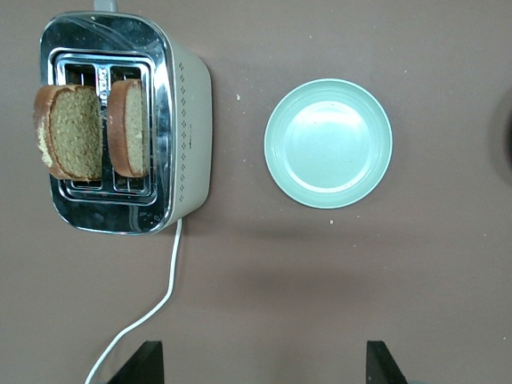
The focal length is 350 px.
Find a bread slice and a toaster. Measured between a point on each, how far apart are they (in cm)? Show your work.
Bread slice: at (66, 110), depth ≈ 36.4 cm
Toaster: at (95, 48), depth ≈ 37.0 cm
Difference in the image plane ≈ 7.5 cm
Depth difference = 37.0 − 36.4 = 0.6 cm
Straight-line distance = √(difference in the image plane² + depth difference²) = √(7.5² + 0.6²) = 7.5 cm
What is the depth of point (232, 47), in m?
0.533
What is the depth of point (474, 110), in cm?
53.4
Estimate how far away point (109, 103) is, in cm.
34.1
